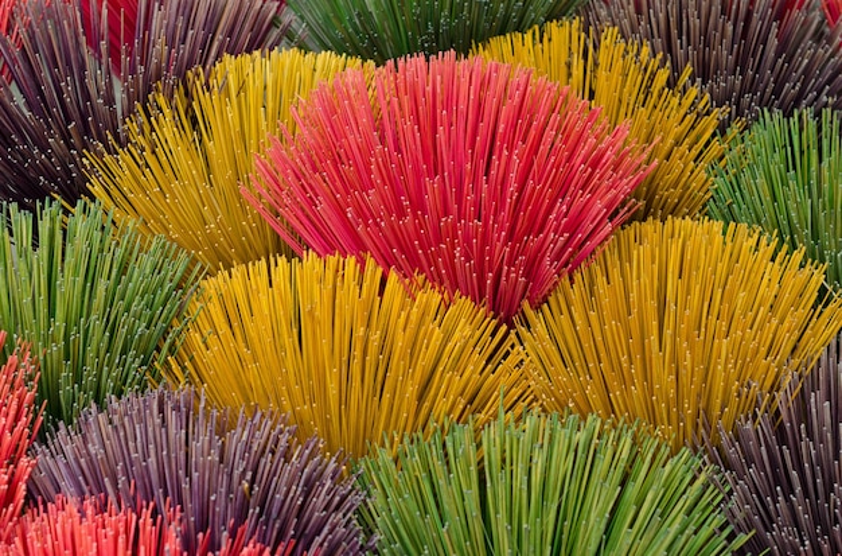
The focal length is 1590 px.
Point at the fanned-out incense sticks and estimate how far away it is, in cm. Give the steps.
Location: (453, 175)
Opposite edges: (260, 163), (639, 183)
Span in pixels = √((639 − 260)² + (183 − 163)²) = 380 px
True span ≈ 38.0 cm
Depth = focal length × true span / span in pixels = 1590 × 38.0 / 380 = 159.0 cm
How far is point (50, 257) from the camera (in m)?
1.572
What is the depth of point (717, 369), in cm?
147.2
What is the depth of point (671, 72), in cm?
178.4
